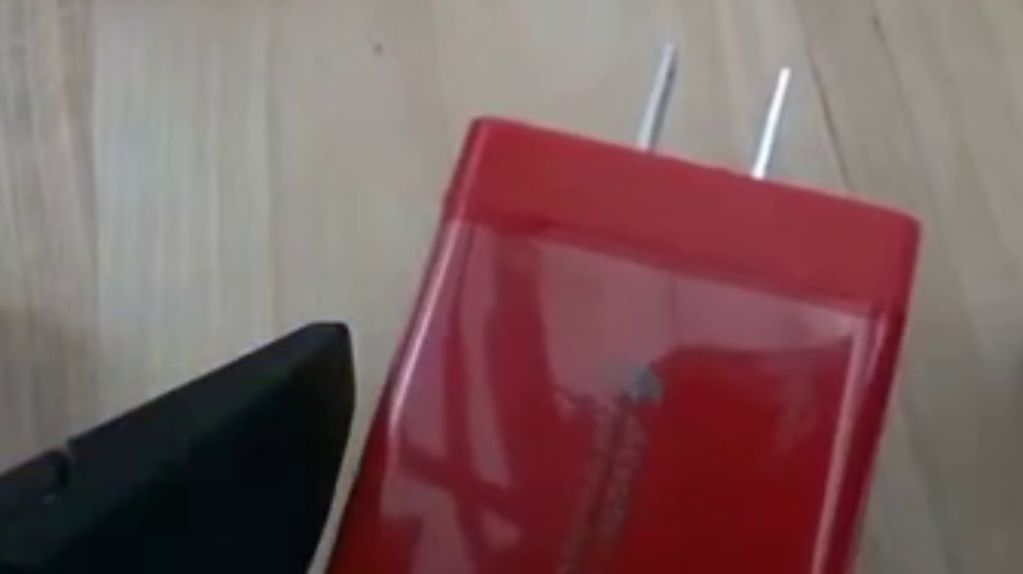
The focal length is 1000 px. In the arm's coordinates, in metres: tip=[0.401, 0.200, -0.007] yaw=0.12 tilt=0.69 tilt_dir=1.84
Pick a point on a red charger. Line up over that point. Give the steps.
Red charger: pixel (615, 483)
Where the gripper would land: (722, 366)
Offset right in the image ≈ -0.009 m
Offset up in the image ≈ -0.013 m
Image right, in the arm's axes = (cos(yaw), sin(yaw)) = (cos(0.12), sin(0.12)) = (0.993, 0.120)
Image up, in the arm's axes = (-sin(yaw), cos(yaw)) = (-0.120, 0.993)
Move = offset right × image right + offset up × image up = -0.009 × (0.993, 0.120) + (-0.013) × (-0.120, 0.993) = (-0.007, -0.014) m
Goal = tip + move = (0.401, 0.200) + (-0.007, -0.014) = (0.394, 0.186) m
Distance to move = √((-0.007)² + (-0.014)²) = 0.016 m
Lined up already (within 0.02 m)? 0.016 < 0.02, so yes
